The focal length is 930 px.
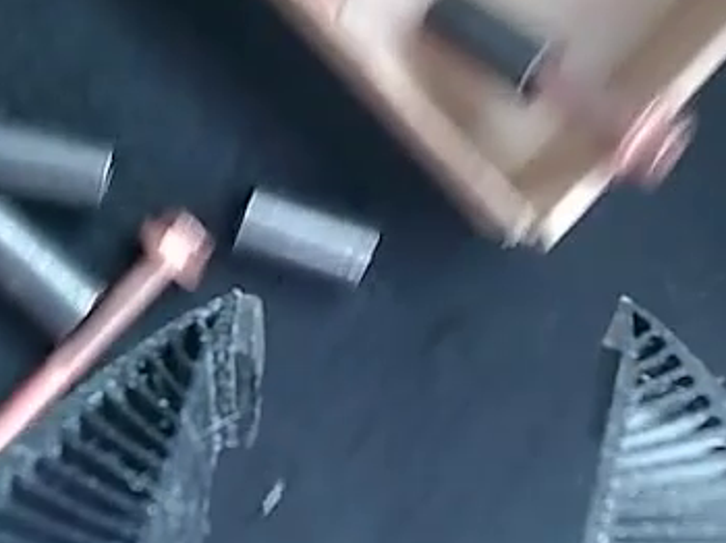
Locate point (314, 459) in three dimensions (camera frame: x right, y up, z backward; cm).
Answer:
(-1.3, -4.9, -25.1)

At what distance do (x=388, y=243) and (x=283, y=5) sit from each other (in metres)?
0.068

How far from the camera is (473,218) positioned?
0.831 ft

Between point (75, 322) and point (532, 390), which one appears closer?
point (75, 322)

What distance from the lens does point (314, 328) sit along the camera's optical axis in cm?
24.8

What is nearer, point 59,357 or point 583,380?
point 59,357

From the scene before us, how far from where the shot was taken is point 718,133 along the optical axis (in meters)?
0.265

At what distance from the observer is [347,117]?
24.5 centimetres

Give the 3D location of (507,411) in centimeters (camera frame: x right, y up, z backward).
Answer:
(3.9, -3.8, -26.0)

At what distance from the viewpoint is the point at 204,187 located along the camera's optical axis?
0.783 feet

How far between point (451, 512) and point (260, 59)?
13.2cm

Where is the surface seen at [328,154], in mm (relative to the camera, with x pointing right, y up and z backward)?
(-9, 31, -244)

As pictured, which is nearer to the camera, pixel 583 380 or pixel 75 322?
pixel 75 322

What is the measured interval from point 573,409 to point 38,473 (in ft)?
0.628

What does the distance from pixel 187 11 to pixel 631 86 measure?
0.115m

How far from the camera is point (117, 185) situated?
0.234 m

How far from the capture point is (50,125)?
0.229m

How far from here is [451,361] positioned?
0.256m

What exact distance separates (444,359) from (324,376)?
3.3 centimetres

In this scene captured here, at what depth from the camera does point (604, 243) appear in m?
0.261

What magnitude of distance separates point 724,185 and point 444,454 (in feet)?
0.358
